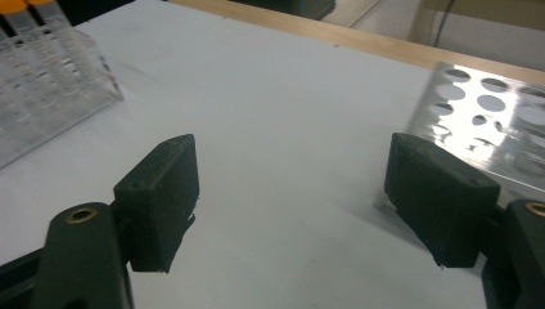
- Looking at this photo, is the metal rack seen at x=495, y=121 or the spot at pixel x=345, y=120 farther from where the picture was taken?
- Of the metal rack seen at x=495, y=121 and the spot at pixel x=345, y=120, the more remote from the camera is the spot at pixel x=345, y=120.
- how far apart the spot at pixel x=445, y=77 and the metal rack seen at x=495, y=121
Use inches.
- distance from the spot at pixel x=445, y=77 to the metal rack seen at x=495, y=121 is roughly 2 inches
- Can you tell if the spot at pixel x=459, y=92 is more than 6 inches away from the camera? Answer yes or no.
- Yes
- Given the spot at pixel x=221, y=89 and the spot at pixel x=202, y=189, return the one closer to the camera.
- Of the spot at pixel x=202, y=189 and the spot at pixel x=221, y=89, the one nearer the lens is the spot at pixel x=202, y=189.
- How far is it from the spot at pixel x=202, y=189 over to the spot at pixel x=339, y=191 (inches)?
- The estimated distance from the spot at pixel x=339, y=191 to the spot at pixel x=202, y=189 is 4 inches.
- How long would a straight line from the spot at pixel x=337, y=177 to the spot at pixel x=459, y=92 be (inches)?
- The spot at pixel x=337, y=177 and the spot at pixel x=459, y=92 sit about 4 inches from each other.
- Say the depth of the spot at pixel x=337, y=177. Use inches.
- By my estimate, the spot at pixel x=337, y=177 is 9 inches from the camera.
